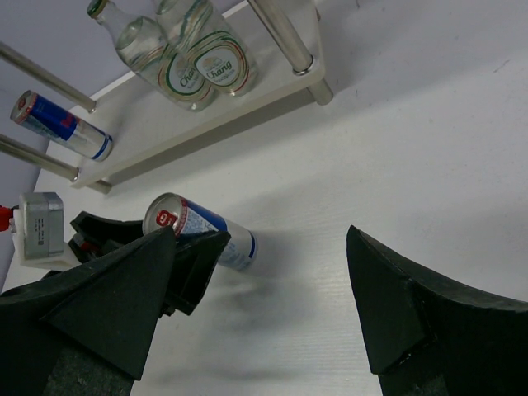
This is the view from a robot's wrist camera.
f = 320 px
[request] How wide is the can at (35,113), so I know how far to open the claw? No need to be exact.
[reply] around 51 mm
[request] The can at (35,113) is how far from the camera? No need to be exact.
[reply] around 454 mm
